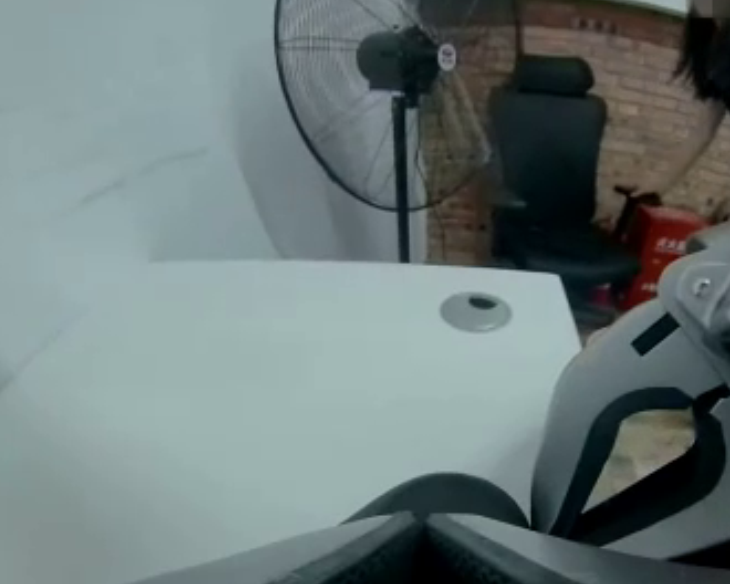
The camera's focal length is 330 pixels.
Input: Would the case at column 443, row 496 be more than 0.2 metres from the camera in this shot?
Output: no
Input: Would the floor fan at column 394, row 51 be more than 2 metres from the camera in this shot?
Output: no
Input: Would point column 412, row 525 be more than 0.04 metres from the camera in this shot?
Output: yes
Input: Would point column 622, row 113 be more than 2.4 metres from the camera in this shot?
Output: no
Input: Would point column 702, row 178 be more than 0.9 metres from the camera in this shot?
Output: yes
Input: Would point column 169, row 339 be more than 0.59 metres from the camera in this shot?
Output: no
